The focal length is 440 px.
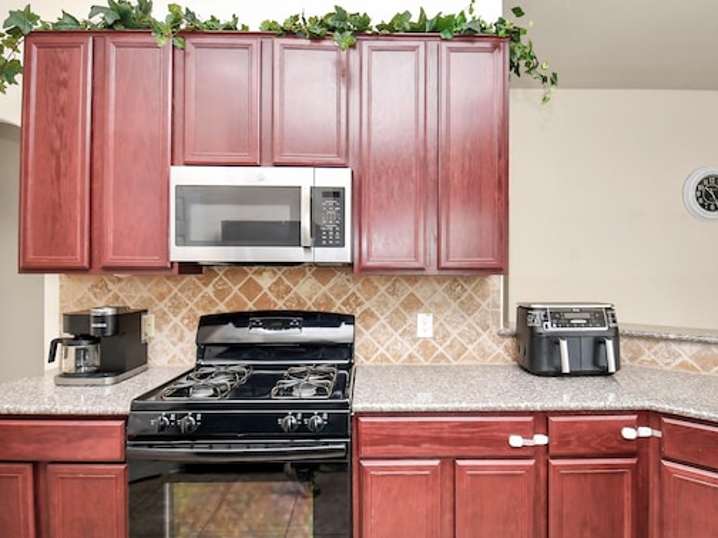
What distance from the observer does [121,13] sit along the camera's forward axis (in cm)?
192

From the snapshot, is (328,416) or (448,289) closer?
(328,416)

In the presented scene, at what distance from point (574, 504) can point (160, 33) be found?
8.21 feet

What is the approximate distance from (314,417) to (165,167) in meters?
1.23

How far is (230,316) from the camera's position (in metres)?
2.20

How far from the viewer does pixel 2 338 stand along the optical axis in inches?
150

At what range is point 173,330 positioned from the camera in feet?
7.36

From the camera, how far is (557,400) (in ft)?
5.32

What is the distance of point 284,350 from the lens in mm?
2173

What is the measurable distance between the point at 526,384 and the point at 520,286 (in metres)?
2.01

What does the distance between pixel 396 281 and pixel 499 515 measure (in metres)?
1.12

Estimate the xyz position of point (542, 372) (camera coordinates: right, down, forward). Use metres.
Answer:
(0.81, 0.46, 1.92)

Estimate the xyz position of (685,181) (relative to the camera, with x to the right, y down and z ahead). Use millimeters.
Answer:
(2748, -736, 3617)

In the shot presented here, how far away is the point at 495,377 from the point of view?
195 centimetres

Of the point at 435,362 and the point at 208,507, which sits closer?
the point at 208,507

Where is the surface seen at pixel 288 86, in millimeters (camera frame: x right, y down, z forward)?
(-308, -802, 1922)

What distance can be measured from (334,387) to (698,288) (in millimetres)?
3479

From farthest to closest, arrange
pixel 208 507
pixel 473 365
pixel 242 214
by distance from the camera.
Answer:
1. pixel 473 365
2. pixel 242 214
3. pixel 208 507

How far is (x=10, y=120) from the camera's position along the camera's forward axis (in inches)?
91.5

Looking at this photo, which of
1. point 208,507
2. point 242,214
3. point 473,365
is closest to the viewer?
point 208,507

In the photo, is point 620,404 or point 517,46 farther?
point 517,46

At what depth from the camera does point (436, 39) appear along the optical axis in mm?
1927

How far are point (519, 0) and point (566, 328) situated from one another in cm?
195
